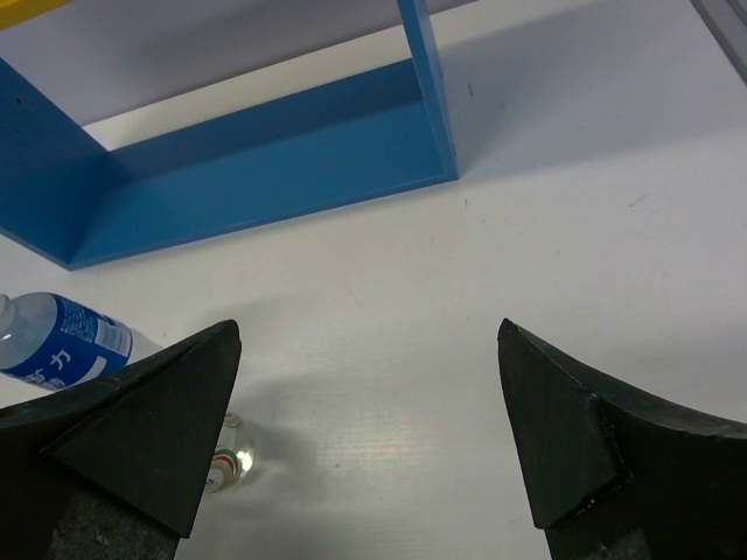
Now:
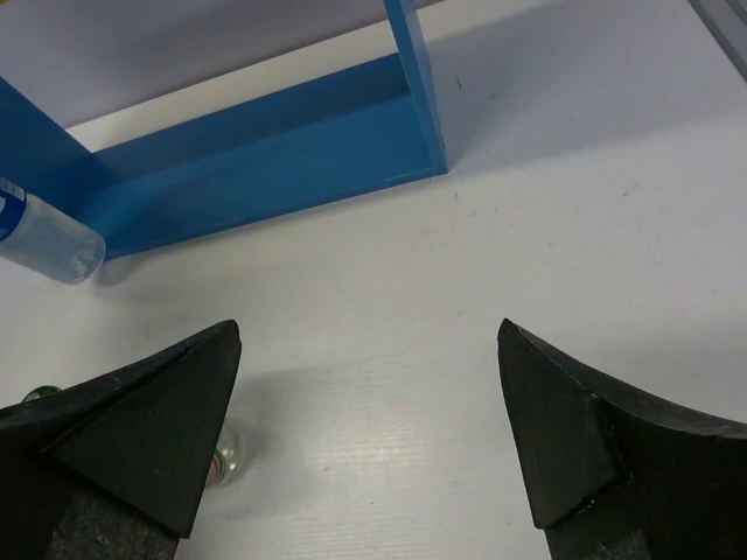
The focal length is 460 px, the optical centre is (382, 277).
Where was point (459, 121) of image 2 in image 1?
[470, 129]
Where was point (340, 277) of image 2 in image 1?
[352, 279]
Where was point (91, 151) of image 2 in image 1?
[108, 149]
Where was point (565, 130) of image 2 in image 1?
[574, 139]
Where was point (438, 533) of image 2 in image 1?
[444, 529]
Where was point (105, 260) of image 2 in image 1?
[122, 258]
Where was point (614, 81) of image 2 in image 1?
[623, 92]
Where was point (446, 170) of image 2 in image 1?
[457, 177]
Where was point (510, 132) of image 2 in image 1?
[520, 140]
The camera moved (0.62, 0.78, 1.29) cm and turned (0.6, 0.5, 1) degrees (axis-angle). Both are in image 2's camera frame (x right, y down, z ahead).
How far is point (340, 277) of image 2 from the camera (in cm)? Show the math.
Match in image 1: (352, 279)
Lens distortion: small
Corrected for the turn = (352, 279) rotated by (-0.6, -0.5, -1) degrees = (348, 284)
Parallax in x = 348 - 340 = 8 px, too small to triangulate
Estimated depth ≈ 43.6 cm
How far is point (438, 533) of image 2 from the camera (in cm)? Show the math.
Match in image 1: (444, 529)
Lens distortion: small
Corrected for the turn = (444, 529) rotated by (-0.6, -0.5, -1) degrees = (445, 534)
Parallax in x = 445 - 438 = 7 px, too small to triangulate
Estimated depth ≈ 31.0 cm
